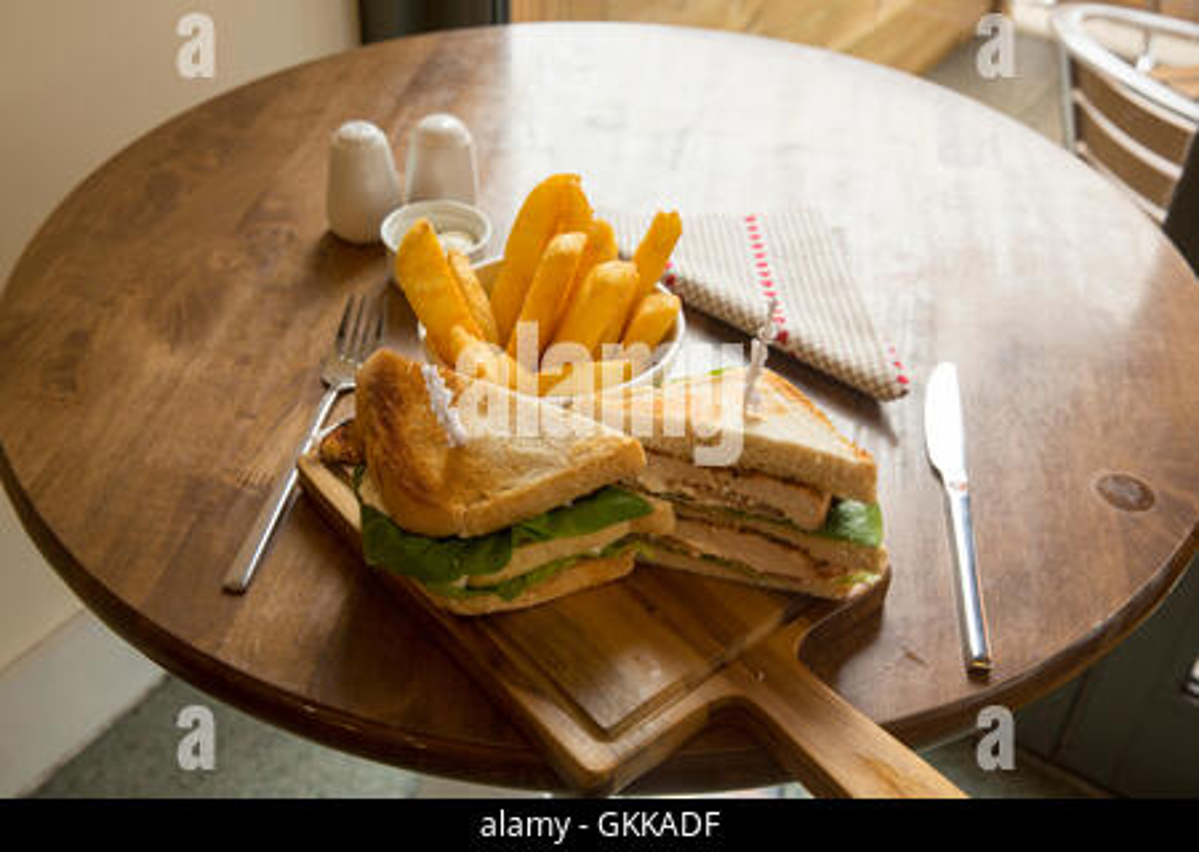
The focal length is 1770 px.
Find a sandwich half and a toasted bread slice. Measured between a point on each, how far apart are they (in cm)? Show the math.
Sandwich half: pixel (488, 491), depth: about 82.0 cm
Toasted bread slice: pixel (488, 459), depth: about 83.2 cm
Gap across the image: about 1.5 cm
Depth gap = 83.2 - 82.0 = 1.2 cm
Total distance = sqrt(gap across the image^2 + depth gap^2) = sqrt(1.5^2 + 1.2^2) = 1.9 cm
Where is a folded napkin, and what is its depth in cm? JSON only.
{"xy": [782, 272], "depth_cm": 105.5}
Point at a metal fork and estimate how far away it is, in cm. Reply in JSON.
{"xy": [337, 382], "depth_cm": 96.4}
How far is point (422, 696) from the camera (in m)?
0.81
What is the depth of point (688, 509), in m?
0.85
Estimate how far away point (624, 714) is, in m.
0.79
